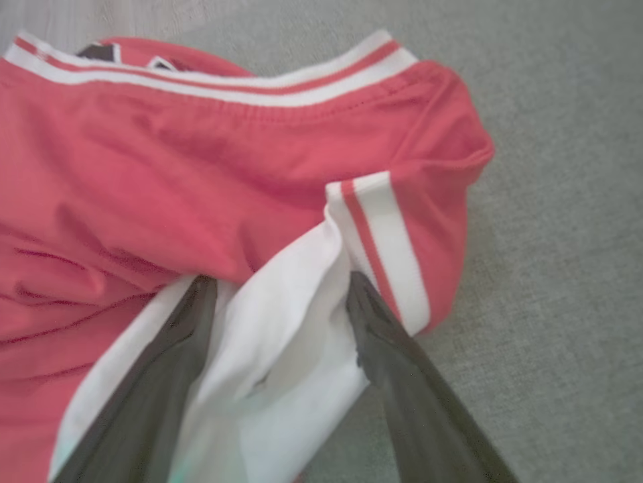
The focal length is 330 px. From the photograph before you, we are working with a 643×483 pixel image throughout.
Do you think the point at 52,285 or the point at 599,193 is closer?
the point at 52,285

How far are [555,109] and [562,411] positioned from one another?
0.13 m

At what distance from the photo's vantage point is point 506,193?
0.481 feet

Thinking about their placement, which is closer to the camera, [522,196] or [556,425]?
[556,425]

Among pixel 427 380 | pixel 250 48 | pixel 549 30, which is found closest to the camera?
pixel 427 380

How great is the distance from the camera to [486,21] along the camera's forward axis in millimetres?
185

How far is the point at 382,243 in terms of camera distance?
104mm

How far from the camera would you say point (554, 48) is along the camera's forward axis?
171 mm

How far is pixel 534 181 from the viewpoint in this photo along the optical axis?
0.483 ft

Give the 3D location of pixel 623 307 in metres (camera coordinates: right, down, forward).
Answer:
(0.109, 0.024, 0.127)

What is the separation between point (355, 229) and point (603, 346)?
0.331 feet

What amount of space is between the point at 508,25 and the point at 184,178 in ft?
0.61

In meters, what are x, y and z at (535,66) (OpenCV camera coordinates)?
(0.101, -0.083, 0.168)

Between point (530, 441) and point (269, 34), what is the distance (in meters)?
0.25

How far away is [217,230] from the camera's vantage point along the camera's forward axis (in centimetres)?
9.7

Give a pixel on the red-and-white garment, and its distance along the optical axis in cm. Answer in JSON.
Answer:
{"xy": [151, 168], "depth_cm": 9.9}

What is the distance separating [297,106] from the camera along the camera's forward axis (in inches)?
4.65

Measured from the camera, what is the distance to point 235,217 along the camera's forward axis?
0.332 ft
